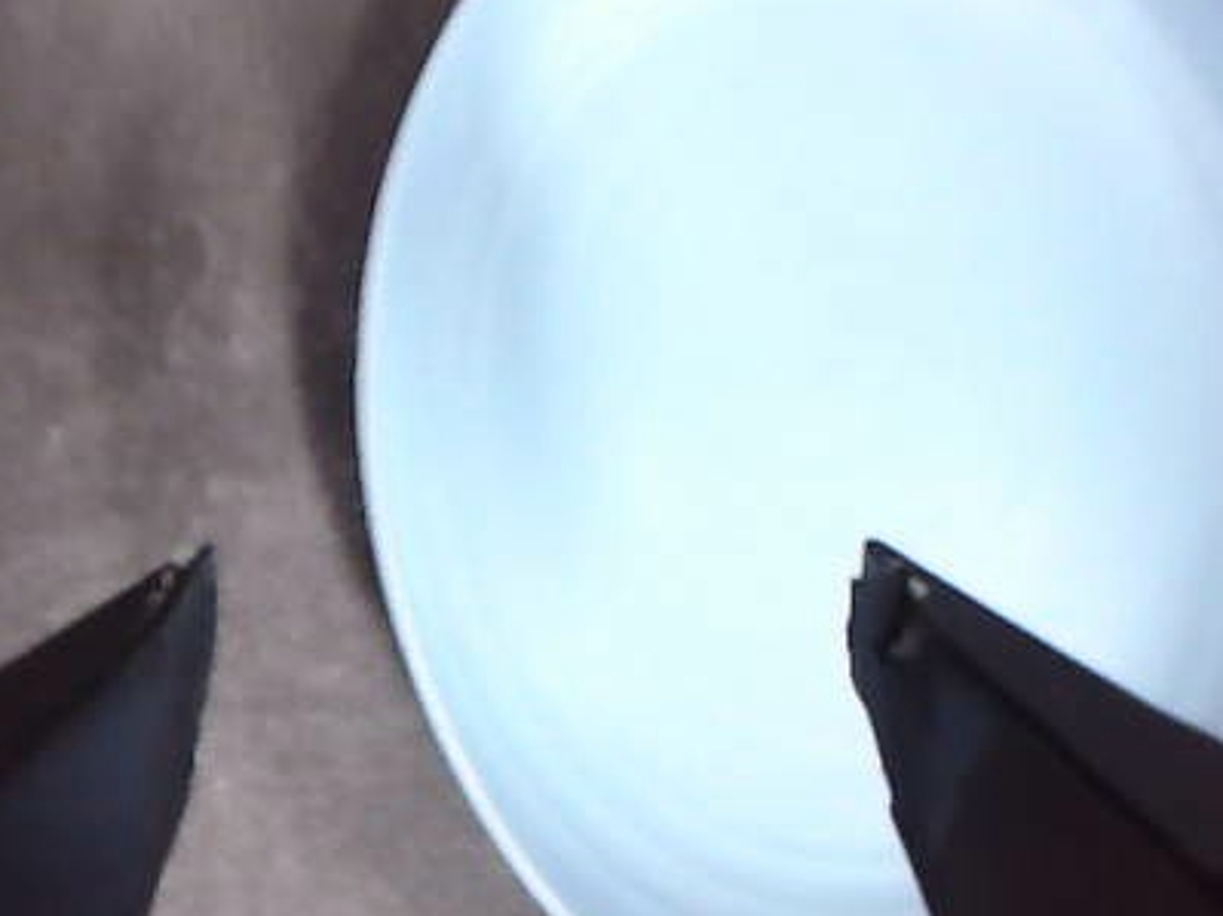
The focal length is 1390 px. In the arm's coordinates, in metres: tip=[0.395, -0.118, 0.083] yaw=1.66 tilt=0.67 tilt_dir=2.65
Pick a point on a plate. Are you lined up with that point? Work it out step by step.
Plate: pixel (862, 179)
Going straight down, the gripper lands at: (324, 589)
Offset right in the image ~ 0.094 m
Offset up in the image ~ 0.070 m
Image right, in the arm's axes = (cos(yaw), sin(yaw)) = (cos(1.66), sin(1.66)) = (-0.089, 0.996)
Image up, in the arm's axes = (-sin(yaw), cos(yaw)) = (-0.996, -0.089)
Move = offset right * image right + offset up * image up = 0.094 * (-0.089, 0.996) + 0.070 * (-0.996, -0.089) = (-0.078, 0.087) m
New position = tip + move = (0.395, -0.118) + (-0.078, 0.087) = (0.317, -0.031) m
Distance to move = sqrt((-0.078)**2 + 0.087**2) = 0.117 m
Lined up (within 0.02 m)? 0.117 >= 0.02, so no
